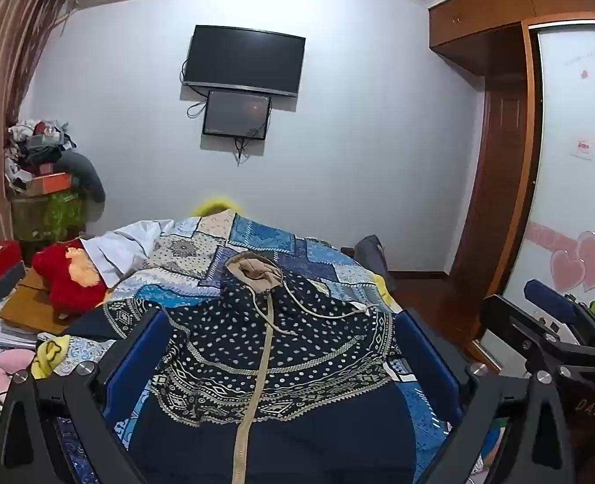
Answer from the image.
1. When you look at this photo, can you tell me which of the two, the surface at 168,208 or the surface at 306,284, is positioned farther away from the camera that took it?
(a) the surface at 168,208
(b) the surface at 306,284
a
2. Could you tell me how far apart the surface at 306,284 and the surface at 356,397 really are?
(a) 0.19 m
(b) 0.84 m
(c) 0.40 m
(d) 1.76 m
c
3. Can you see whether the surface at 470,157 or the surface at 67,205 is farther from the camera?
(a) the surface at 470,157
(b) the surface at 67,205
a
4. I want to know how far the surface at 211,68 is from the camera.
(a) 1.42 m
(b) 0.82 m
a
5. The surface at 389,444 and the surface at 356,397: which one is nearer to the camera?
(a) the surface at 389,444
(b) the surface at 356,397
a
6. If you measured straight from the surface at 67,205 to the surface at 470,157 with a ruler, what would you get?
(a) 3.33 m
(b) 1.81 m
a
